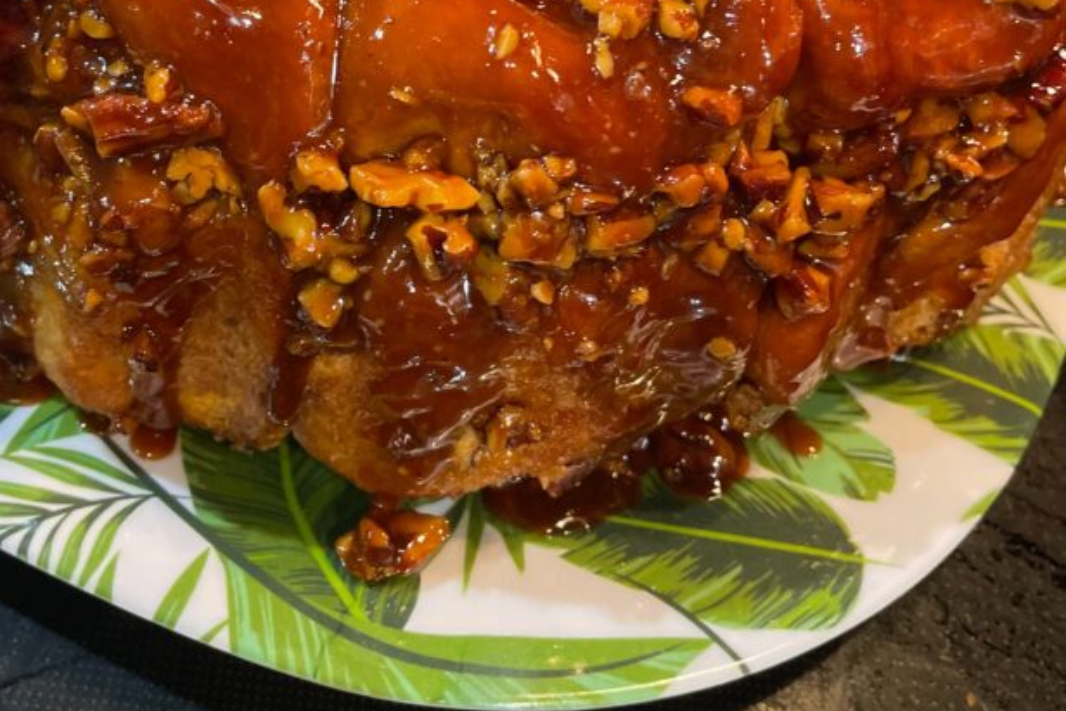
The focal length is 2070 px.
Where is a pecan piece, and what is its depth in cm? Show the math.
Pixel: (139, 121)
Opposite edges: (61, 116), (220, 121)
Apparent size = sqrt((220 - 61)^2 + (121 - 116)^2) = 159 px
Physical size ≈ 2.3 cm
Depth = focal length * physical size / apparent size = 2070 * 2.3 / 159 = 29.9 cm
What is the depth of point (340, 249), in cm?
31.0
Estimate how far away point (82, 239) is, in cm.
31.5
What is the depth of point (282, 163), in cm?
30.9
